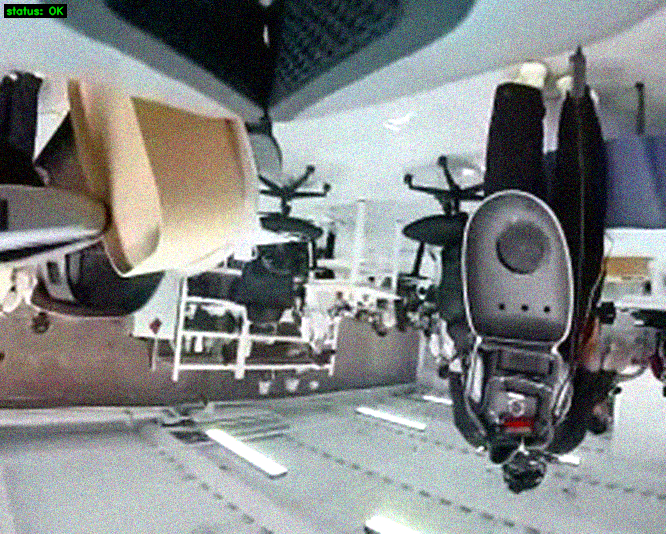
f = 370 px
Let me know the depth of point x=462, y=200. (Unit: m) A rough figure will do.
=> 2.6
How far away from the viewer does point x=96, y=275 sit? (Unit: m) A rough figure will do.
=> 0.7
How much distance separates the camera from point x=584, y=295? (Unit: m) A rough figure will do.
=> 1.2
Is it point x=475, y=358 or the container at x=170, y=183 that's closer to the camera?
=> container at x=170, y=183
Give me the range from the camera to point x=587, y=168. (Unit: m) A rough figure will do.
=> 1.3
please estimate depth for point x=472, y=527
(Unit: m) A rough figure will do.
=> 3.0
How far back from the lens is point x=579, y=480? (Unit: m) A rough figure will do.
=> 4.1
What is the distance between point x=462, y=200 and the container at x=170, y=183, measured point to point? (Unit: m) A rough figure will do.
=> 2.7
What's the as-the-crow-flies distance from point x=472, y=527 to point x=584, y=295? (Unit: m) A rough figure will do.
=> 3.0
